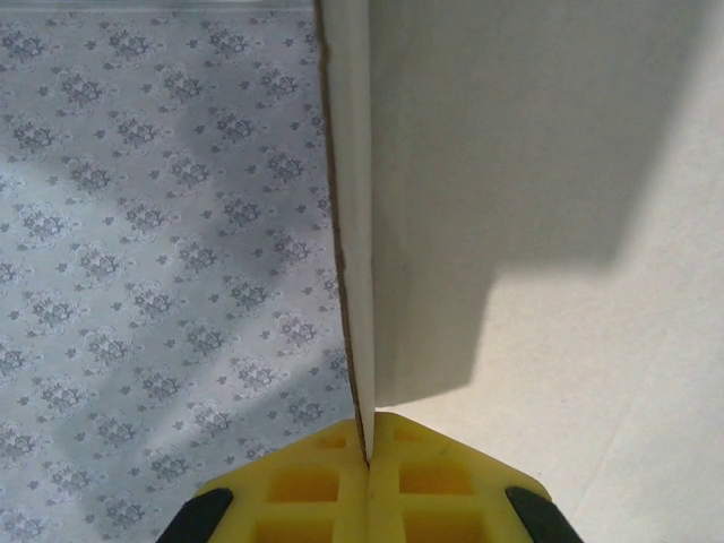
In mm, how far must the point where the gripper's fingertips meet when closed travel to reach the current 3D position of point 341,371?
561

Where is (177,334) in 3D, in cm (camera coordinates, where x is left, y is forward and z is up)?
(25.8, 60.9, -8.6)

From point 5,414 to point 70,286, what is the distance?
7.49 inches

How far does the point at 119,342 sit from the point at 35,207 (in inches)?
8.23

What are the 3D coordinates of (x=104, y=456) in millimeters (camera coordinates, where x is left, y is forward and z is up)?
(356, 601, -253)

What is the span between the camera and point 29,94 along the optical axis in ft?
1.88

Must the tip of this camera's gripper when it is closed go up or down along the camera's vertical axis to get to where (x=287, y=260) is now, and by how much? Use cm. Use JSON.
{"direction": "up", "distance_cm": 5.1}

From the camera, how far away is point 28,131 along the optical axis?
576 mm

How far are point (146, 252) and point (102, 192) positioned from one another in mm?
98

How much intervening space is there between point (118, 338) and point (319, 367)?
27.8 centimetres

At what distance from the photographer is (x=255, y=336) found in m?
0.62

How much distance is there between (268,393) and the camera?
2.060ft

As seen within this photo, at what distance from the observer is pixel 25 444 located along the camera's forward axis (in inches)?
23.14

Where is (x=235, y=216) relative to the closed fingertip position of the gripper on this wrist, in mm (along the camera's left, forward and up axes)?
(179, 521, 113)

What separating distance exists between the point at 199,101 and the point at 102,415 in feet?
1.48

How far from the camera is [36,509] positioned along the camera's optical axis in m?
0.59

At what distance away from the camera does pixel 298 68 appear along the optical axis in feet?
2.03

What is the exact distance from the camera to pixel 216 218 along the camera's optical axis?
611 millimetres

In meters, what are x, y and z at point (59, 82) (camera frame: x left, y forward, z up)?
(0.402, 0.578, 0.251)

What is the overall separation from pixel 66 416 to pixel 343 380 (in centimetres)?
37.9

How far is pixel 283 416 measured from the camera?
2.072ft
